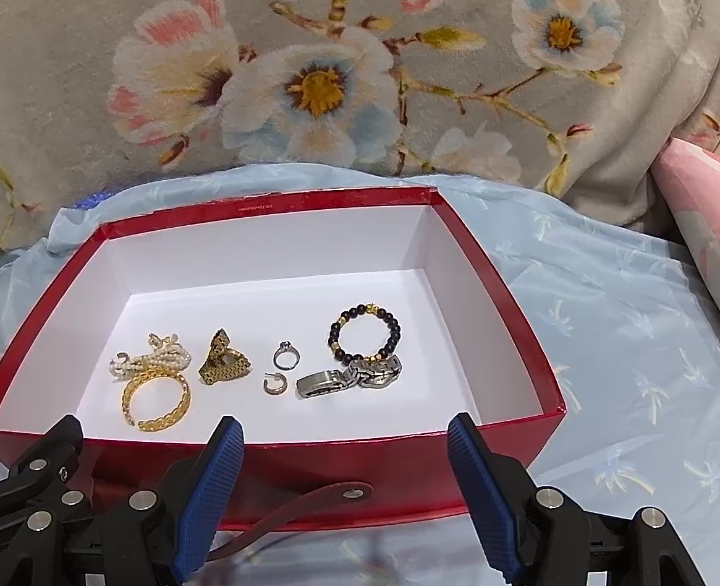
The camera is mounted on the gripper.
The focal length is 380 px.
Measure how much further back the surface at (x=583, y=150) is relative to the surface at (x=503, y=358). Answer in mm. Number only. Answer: 211
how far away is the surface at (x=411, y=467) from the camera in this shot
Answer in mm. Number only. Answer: 154
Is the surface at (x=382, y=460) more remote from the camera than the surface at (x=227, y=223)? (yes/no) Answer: No
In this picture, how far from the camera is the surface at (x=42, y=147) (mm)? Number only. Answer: 361
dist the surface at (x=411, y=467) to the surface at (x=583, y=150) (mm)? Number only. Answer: 475
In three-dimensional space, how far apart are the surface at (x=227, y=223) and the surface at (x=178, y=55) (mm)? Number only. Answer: 222
